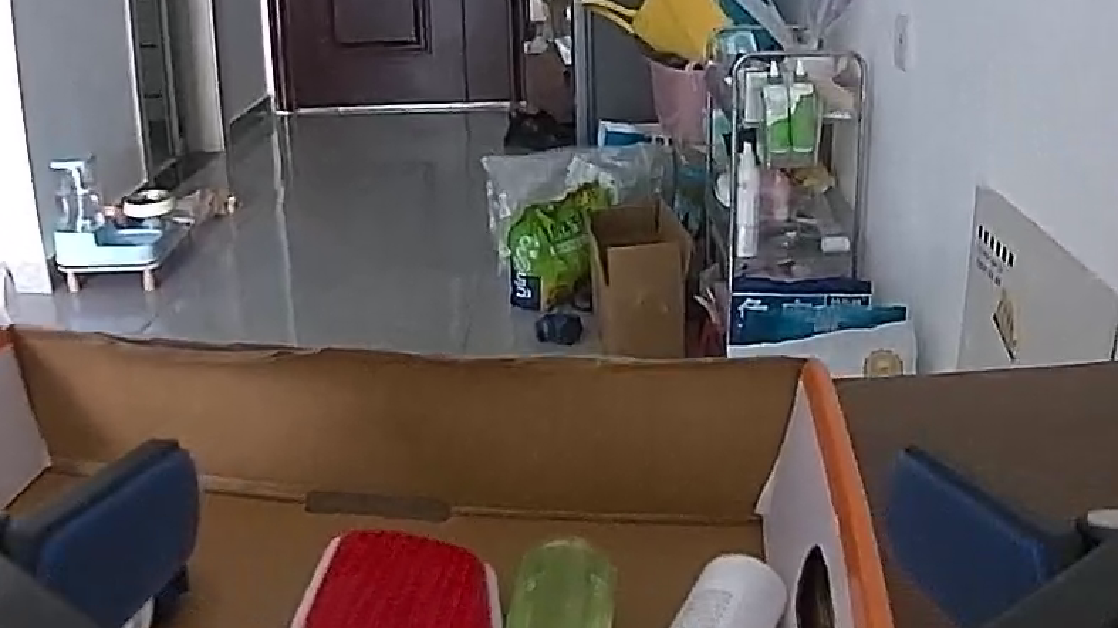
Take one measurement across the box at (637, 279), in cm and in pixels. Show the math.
Physical size ≈ 19.0 cm
Opposite edges: (593, 279), (686, 279)
Apparent size = 686 − 593 = 93 px
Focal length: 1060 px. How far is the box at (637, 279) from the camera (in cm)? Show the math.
Distance = focal length × physical size / apparent size = 1060 × 19.0 / 93 = 216.6 cm
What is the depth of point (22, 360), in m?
0.40
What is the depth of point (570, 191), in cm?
259.7
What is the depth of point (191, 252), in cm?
302.0
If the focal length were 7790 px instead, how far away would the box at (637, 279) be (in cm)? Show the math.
Distance = focal length × physical size / apparent size = 7790 × 19.0 / 93 = 1591.5 cm
